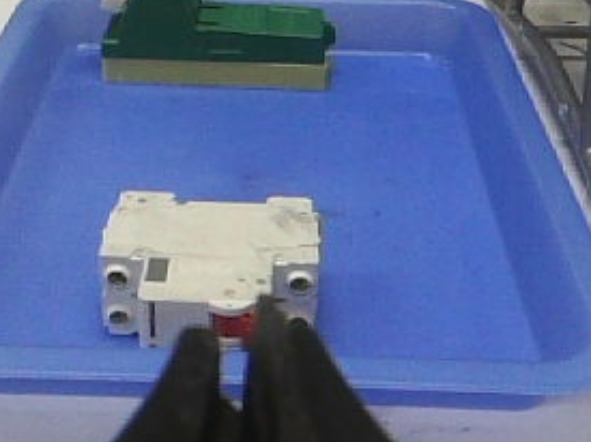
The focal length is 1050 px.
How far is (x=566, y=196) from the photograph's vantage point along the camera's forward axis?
1.374 ft

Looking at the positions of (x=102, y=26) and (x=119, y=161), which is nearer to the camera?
(x=119, y=161)

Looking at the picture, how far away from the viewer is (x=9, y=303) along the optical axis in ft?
1.290

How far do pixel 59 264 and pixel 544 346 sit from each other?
0.609 ft

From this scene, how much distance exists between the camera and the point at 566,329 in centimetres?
36.8

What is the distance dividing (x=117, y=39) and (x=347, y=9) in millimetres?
132

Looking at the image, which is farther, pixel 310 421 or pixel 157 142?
pixel 157 142

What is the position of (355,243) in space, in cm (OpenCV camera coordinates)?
(2.5, 0.9, 43.4)

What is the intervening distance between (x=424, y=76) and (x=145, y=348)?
290 millimetres

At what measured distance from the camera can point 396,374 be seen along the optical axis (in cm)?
32.8

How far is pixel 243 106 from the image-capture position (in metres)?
0.535

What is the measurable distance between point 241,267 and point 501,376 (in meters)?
0.092

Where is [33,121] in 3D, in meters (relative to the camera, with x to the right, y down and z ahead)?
(-0.129, -0.049, 0.513)

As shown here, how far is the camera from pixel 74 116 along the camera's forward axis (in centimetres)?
51.8

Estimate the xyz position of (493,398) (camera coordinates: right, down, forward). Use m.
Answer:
(0.063, 0.056, 0.345)

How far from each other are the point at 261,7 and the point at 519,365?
292 mm

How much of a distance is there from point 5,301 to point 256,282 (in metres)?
0.105

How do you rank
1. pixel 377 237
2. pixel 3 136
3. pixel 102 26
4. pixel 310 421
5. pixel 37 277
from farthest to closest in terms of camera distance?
pixel 102 26 → pixel 3 136 → pixel 377 237 → pixel 37 277 → pixel 310 421

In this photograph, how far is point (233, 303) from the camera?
0.342 meters

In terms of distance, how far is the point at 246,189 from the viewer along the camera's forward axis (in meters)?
0.467

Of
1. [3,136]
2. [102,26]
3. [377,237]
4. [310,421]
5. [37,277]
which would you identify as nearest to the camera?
[310,421]

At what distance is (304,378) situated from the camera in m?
0.105

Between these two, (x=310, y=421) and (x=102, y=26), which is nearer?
(x=310, y=421)
